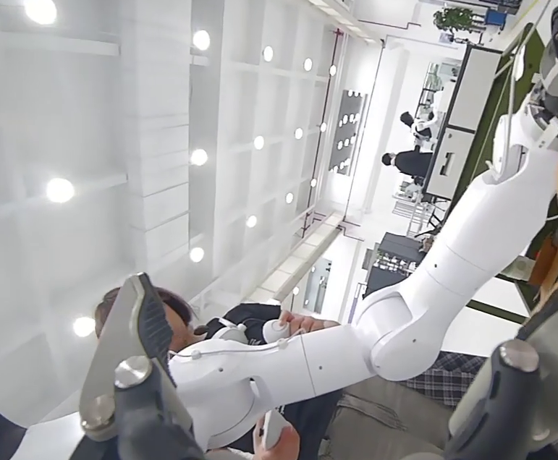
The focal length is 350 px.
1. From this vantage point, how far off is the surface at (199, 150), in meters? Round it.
approx. 5.2 m
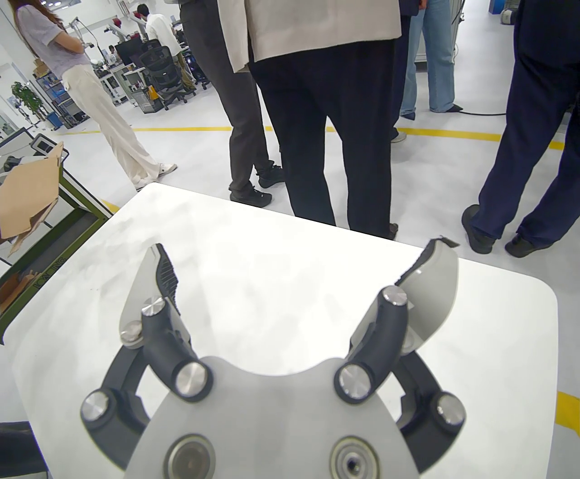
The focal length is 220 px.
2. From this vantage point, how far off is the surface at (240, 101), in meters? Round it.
approx. 1.1 m
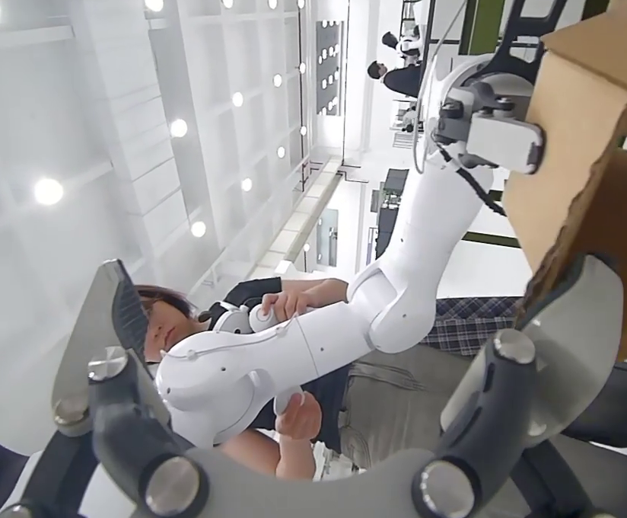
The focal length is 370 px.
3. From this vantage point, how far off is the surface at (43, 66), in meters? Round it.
approx. 3.6 m
